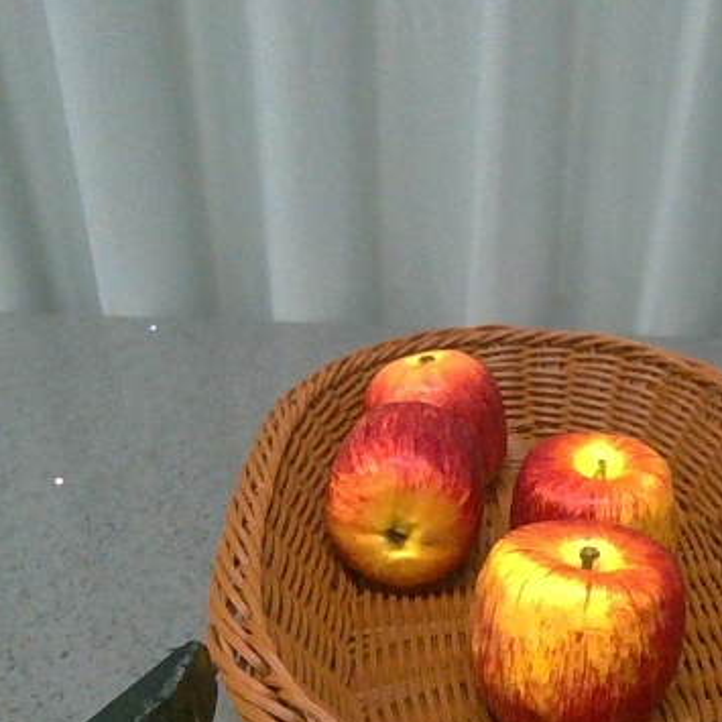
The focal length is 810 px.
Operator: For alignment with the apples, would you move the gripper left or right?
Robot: right
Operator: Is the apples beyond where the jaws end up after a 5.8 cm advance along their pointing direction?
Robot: yes
